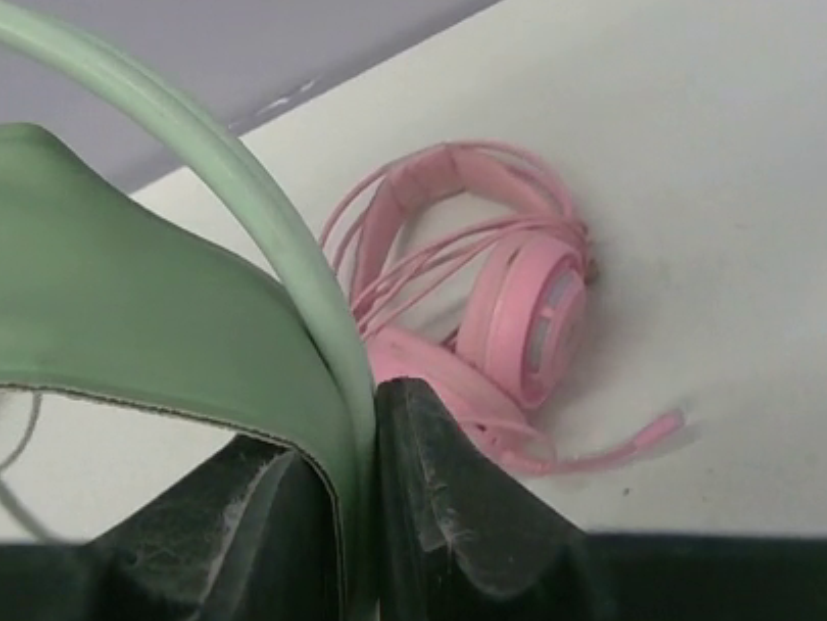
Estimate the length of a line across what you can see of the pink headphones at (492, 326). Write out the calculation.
Physical size ~ 22.5 cm
Opposite edges: (406, 157), (567, 472)
Size in the image = sqrt((567 - 406)**2 + (472 - 157)**2) = 354 px
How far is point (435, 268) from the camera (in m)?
0.52
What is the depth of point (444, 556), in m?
0.07
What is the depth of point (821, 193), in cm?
53.5
